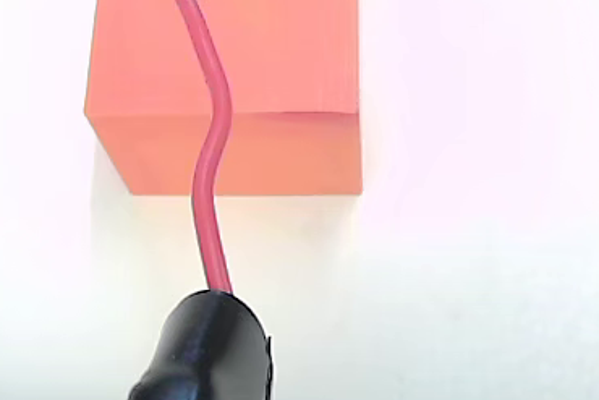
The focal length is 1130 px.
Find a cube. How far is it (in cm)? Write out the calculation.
Location: (264, 46)
Edges: (93, 43), (358, 38)
Size in the image = √((358 - 93)² + (43 - 38)²) = 265 px
Physical size ≈ 5.2 cm
Depth = focal length · physical size / size in the image = 1130 · 5.2 / 265 = 22.2 cm
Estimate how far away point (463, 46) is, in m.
0.266
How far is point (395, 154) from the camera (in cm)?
25.5
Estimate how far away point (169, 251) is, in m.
0.248
